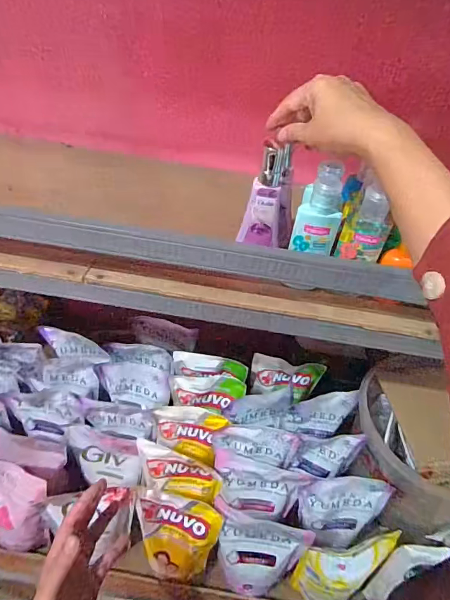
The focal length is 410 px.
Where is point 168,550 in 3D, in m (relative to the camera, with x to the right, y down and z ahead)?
(-0.080, 0.355, 0.574)

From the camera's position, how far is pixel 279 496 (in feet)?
1.999

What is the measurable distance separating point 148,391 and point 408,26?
691 millimetres

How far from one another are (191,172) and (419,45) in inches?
14.91

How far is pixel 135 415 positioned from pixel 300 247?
0.393 m

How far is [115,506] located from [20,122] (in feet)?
2.146

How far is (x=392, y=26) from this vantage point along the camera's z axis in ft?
1.940

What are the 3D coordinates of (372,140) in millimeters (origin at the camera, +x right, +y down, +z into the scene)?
(121, -131, 333)

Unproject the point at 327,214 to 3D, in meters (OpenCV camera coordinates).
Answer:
(0.108, -0.090, 0.424)

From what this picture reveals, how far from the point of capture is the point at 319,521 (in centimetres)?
60.5

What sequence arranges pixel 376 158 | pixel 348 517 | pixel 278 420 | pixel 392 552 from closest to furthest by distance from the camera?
1. pixel 376 158
2. pixel 392 552
3. pixel 348 517
4. pixel 278 420

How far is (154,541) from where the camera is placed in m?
0.583

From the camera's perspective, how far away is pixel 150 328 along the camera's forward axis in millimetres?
785

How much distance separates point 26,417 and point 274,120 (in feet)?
1.954

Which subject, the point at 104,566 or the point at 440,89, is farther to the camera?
the point at 440,89

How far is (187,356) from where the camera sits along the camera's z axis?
70.9 cm

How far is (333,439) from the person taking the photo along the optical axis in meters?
0.636

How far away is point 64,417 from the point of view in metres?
0.670

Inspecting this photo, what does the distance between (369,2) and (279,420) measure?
2.167 feet

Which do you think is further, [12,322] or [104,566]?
[12,322]

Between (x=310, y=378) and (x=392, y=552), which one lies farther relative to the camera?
(x=310, y=378)

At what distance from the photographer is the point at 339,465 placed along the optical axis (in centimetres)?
64.6

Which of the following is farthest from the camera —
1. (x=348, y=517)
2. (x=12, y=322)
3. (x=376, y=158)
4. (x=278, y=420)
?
(x=12, y=322)
